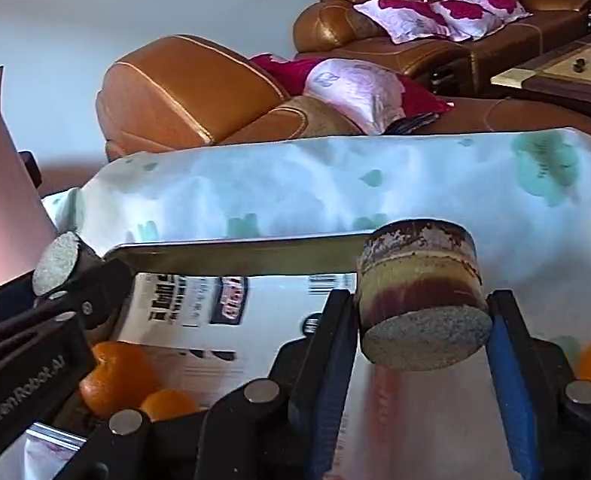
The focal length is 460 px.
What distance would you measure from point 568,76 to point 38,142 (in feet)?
7.88

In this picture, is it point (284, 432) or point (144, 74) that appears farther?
point (144, 74)

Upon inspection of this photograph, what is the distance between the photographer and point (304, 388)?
87 mm

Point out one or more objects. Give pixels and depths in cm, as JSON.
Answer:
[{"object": "thicker layered slice", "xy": [420, 305], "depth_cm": 10.2}]

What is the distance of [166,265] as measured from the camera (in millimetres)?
319

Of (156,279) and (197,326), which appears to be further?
(156,279)

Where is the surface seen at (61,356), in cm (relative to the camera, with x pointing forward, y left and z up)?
(12.5, 7.3, -3.6)

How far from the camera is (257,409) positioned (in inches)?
3.19

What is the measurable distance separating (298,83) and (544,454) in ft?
4.70

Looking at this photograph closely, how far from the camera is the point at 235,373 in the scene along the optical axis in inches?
10.08

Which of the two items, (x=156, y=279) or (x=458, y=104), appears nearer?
(x=156, y=279)

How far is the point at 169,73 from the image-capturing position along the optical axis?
122.6 centimetres

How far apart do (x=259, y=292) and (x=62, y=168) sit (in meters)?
2.28

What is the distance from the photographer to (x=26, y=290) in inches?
7.59

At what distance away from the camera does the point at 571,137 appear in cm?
25.3

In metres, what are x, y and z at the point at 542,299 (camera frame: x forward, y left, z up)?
(0.229, -0.134, -0.036)

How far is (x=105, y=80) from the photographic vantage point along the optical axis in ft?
5.14

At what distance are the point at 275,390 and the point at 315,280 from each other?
0.20 meters
